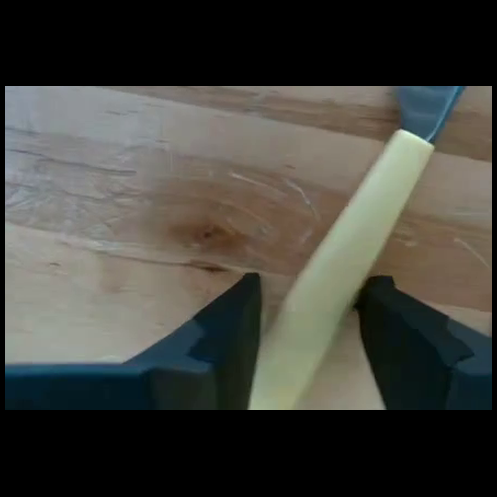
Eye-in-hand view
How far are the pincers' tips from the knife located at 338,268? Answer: 19 mm
